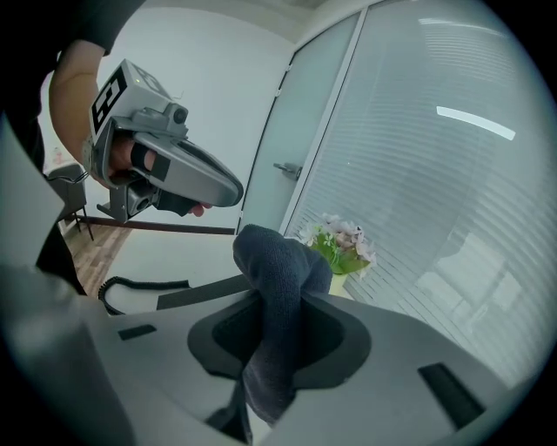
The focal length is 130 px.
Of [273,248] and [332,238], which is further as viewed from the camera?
[332,238]

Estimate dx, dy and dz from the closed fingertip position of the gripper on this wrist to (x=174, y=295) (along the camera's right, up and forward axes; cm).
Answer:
(-15.8, -6.2, 5.4)

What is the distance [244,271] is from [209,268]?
0.782 ft

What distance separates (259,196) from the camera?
3.734 feet

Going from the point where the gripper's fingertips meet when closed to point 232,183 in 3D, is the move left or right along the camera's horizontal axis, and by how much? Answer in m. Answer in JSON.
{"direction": "left", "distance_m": 0.032}

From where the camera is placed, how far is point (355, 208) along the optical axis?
39.1 centimetres

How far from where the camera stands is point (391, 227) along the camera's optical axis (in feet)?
0.95

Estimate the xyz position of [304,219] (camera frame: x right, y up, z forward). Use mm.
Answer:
(119, 15, 606)

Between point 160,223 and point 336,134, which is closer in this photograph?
point 336,134

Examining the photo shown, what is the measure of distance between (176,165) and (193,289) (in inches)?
7.34

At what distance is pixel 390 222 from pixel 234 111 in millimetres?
1493

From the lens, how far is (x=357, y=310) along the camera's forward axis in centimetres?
5.7

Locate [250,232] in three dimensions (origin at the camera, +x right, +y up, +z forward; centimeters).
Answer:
(-2.2, -0.7, 10.2)

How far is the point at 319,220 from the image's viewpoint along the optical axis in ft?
1.72

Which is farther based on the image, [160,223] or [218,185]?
[160,223]

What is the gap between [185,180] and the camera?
0.282ft

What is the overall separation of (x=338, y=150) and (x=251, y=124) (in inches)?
44.00

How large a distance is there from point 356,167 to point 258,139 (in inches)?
47.17

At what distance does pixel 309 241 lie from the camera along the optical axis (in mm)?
317

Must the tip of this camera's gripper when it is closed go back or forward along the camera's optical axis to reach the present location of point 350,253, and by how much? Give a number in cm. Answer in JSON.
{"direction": "forward", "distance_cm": 17.7}

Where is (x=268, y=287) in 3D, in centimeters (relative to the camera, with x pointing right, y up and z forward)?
(-0.7, -4.5, 8.6)

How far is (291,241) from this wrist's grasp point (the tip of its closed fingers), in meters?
0.04

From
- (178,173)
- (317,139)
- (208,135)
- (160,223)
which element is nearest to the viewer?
(178,173)

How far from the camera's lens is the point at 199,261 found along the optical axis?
0.29m

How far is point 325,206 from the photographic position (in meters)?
0.50

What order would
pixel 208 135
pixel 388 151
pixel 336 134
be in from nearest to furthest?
pixel 388 151 < pixel 336 134 < pixel 208 135

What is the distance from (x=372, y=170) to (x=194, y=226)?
1.68 m
